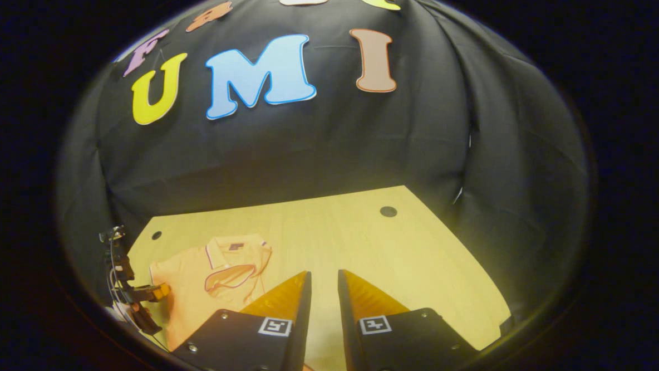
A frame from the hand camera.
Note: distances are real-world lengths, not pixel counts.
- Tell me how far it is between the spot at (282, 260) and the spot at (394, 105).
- 622 mm.
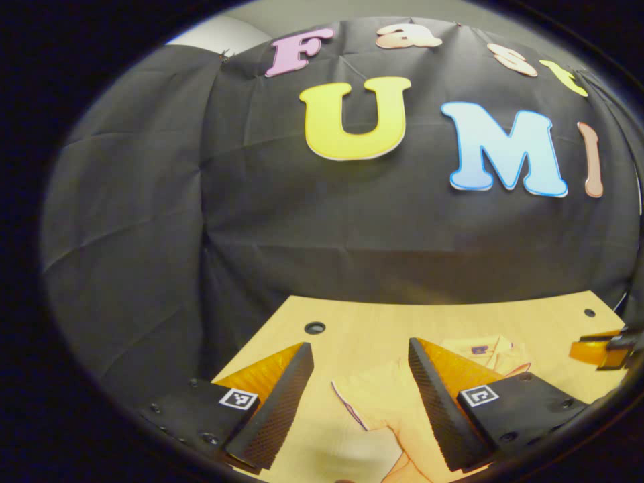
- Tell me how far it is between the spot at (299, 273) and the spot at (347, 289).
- 169 mm.
